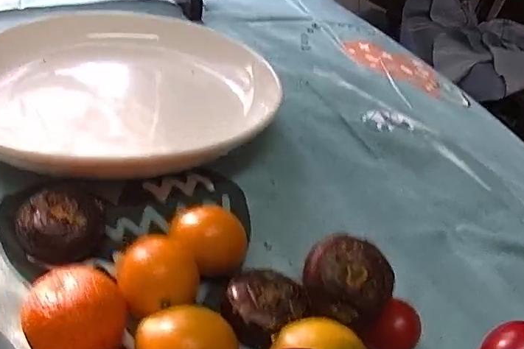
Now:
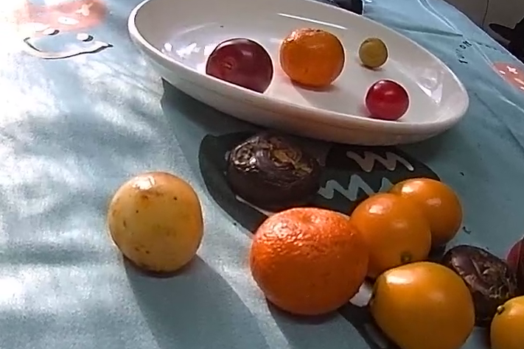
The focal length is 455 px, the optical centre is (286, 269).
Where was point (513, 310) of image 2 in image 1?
[288, 337]
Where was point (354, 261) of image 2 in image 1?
[98, 321]
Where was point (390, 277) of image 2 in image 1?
[147, 326]
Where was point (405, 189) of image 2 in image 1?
[186, 221]
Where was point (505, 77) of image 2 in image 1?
[353, 57]
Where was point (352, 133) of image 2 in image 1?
[142, 168]
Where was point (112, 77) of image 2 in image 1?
out of view
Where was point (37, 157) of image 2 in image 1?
out of view
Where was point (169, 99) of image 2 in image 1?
out of view
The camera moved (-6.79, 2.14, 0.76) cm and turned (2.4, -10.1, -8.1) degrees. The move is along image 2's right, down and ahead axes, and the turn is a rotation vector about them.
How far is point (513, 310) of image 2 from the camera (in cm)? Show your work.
Same point in image 1: (288, 337)
Lens distortion: too large to triangulate
Depth by eye ≈ 17.2 cm
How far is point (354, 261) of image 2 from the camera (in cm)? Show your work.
Same point in image 1: (98, 321)
Lens distortion: too large to triangulate
Depth by eye ≈ 16.7 cm
